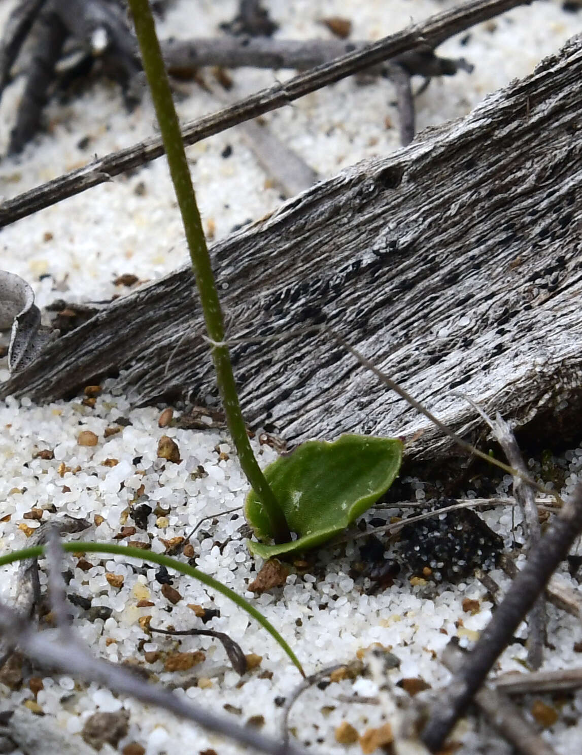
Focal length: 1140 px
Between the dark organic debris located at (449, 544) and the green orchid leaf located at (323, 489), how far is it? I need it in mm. 18 mm
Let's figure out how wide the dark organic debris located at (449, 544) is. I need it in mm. 13 mm
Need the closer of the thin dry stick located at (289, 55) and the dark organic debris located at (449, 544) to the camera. the dark organic debris
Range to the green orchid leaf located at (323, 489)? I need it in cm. 15.1 cm
